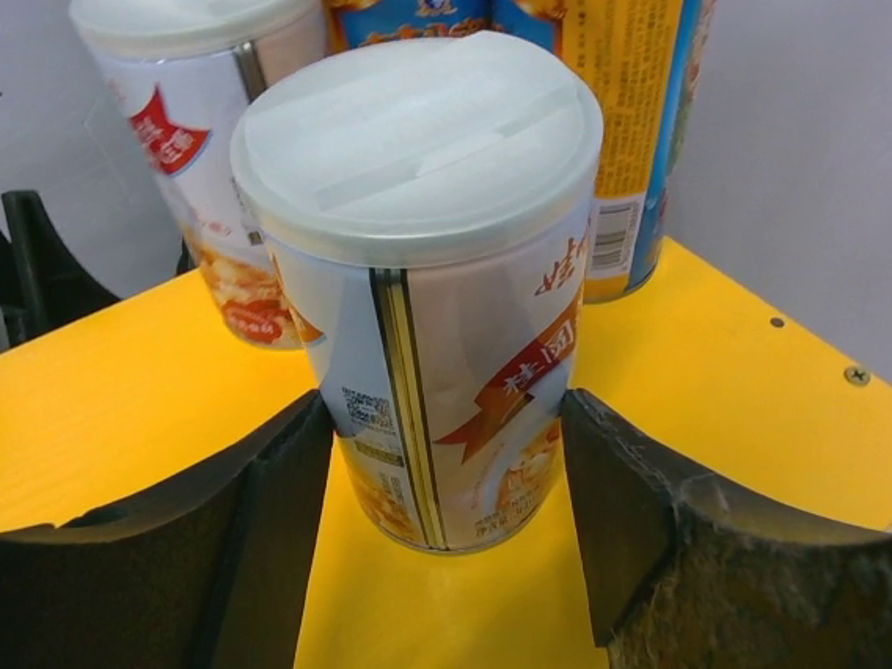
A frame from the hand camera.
[request] Give your best guess for how wide the white-lidded can at (x=416, y=176) is.
[reply] around 2.2 inches
